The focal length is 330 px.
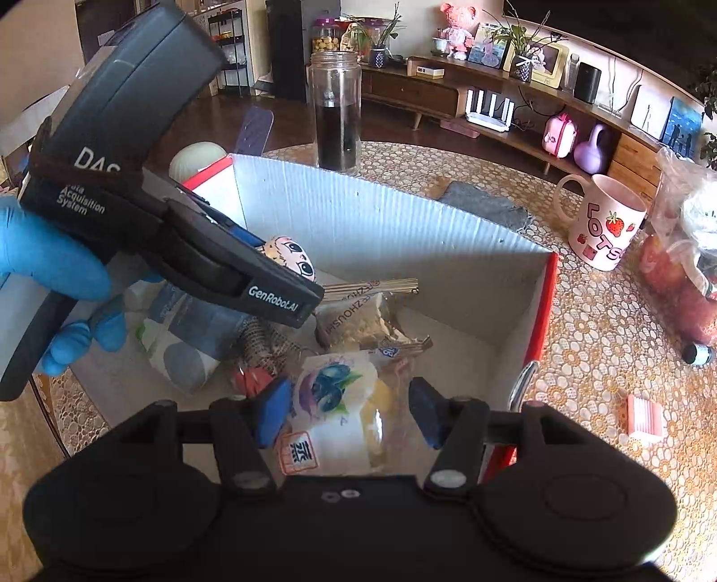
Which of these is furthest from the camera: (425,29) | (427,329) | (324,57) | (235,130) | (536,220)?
(235,130)

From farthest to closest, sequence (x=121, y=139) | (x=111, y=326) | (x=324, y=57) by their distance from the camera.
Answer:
(x=324, y=57)
(x=111, y=326)
(x=121, y=139)

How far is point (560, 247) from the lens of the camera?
1.137ft

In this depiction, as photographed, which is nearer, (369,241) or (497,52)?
(369,241)

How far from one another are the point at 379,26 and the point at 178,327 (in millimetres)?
2231

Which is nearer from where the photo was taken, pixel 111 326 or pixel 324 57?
pixel 111 326

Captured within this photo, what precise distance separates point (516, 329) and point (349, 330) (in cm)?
11.6

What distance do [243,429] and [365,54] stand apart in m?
2.274

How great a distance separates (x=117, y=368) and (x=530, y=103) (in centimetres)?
201.4

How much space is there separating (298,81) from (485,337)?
2.485 m

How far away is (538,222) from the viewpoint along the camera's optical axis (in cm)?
37.7

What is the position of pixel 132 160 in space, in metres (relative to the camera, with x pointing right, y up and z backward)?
(-0.069, 0.045, -0.081)

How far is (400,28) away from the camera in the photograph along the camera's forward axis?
5.133 feet

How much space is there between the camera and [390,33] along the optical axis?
154.0 cm

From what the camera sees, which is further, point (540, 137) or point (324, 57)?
point (540, 137)

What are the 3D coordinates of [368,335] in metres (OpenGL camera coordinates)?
(0.011, -0.019, -0.213)

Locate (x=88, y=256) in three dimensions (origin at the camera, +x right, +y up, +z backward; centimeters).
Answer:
(-9.6, 1.8, -9.3)

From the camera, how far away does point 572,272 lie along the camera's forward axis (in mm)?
320

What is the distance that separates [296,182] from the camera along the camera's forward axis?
0.254 metres

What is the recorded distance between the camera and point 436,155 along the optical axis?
0.491 metres

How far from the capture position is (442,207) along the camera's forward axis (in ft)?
0.661

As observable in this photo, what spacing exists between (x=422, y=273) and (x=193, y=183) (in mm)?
199

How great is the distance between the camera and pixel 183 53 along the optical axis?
6.9 centimetres
